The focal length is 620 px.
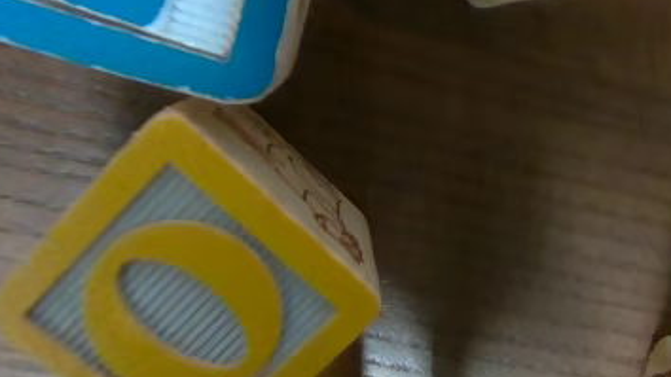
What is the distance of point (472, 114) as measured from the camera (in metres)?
0.089

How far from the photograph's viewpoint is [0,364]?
0.319 ft

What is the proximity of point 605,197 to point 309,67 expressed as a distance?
0.049m

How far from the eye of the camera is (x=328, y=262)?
63 millimetres

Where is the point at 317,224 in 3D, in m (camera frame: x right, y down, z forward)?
(-0.002, 0.004, 0.066)

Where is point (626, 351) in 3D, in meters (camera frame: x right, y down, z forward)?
(0.050, 0.028, 0.099)

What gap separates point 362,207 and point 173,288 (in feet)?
0.120

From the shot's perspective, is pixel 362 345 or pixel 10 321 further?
pixel 362 345

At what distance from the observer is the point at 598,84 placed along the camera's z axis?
8.8 centimetres

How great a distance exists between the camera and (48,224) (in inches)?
3.64

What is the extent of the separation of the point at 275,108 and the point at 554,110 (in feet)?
0.133

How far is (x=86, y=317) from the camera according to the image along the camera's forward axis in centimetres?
6.4

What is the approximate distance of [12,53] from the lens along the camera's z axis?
87 millimetres

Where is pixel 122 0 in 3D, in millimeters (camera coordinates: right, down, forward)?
(-18, -16, 57)

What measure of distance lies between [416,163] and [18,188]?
5.6 centimetres

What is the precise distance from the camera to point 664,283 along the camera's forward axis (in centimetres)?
9.6

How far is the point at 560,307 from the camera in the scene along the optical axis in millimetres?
96

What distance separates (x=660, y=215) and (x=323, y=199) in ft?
0.181

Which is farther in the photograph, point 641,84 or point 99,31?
point 641,84

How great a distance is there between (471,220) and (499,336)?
0.068ft

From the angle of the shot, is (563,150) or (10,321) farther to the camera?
(563,150)
